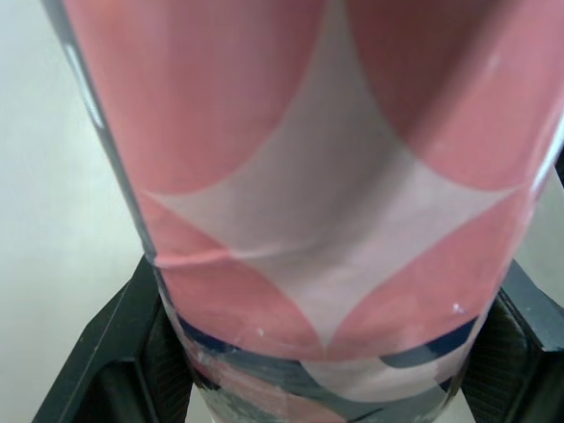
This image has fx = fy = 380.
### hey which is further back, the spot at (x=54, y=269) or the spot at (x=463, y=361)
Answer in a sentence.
Looking at the spot at (x=54, y=269) and the spot at (x=463, y=361), the one further back is the spot at (x=54, y=269).

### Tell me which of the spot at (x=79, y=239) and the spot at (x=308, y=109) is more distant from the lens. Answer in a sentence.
Between the spot at (x=79, y=239) and the spot at (x=308, y=109), the one lying at greater depth is the spot at (x=79, y=239).

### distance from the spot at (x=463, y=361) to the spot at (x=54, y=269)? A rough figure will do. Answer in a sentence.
Measured in 3D, the distance from the spot at (x=463, y=361) to the spot at (x=54, y=269) is 11 cm.

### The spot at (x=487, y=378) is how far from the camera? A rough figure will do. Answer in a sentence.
By my estimate, the spot at (x=487, y=378) is 7 cm from the camera.

